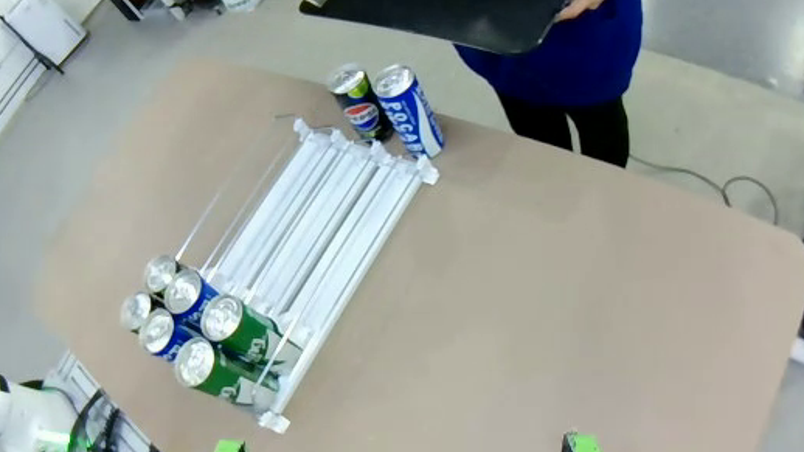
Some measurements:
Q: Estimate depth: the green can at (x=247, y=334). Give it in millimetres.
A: 566
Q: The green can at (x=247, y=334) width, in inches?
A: 2.0
